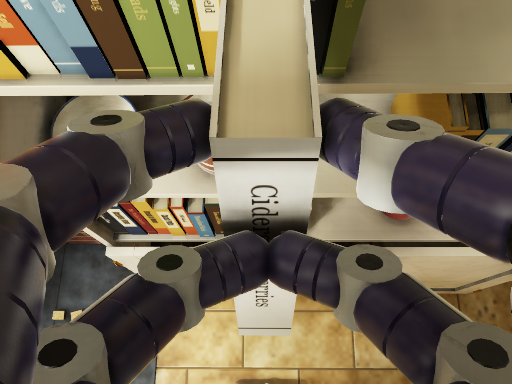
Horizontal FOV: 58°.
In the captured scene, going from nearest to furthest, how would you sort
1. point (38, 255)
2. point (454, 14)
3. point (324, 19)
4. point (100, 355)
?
point (38, 255), point (100, 355), point (324, 19), point (454, 14)

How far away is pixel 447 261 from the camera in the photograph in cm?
114.9

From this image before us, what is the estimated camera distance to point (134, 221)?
94.2cm

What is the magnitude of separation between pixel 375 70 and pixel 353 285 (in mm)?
310

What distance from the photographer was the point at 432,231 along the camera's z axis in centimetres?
103.7

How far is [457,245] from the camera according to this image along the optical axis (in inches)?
53.87

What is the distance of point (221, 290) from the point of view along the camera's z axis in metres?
0.188

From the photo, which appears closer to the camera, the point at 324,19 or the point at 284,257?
the point at 284,257

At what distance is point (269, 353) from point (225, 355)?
164 millimetres

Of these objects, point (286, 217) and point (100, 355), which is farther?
point (286, 217)

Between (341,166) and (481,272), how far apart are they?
1.312 m

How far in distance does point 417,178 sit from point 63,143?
0.343ft

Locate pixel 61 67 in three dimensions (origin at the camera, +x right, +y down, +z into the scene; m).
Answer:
(-0.182, -0.116, 0.431)

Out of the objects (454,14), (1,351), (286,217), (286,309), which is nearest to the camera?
(1,351)

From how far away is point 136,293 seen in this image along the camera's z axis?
16.6 cm

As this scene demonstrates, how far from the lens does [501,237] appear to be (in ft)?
0.383

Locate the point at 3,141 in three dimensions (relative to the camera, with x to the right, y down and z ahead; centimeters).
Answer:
(-33.4, -6.7, 61.0)

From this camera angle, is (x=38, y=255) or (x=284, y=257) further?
(x=284, y=257)

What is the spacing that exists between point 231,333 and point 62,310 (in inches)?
25.80

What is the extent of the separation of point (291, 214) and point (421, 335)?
0.075 meters

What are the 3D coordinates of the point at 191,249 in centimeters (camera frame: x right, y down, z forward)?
(-2.7, 2.4, 19.2)

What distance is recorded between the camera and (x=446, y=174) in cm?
12.8

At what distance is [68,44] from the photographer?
1.283 ft
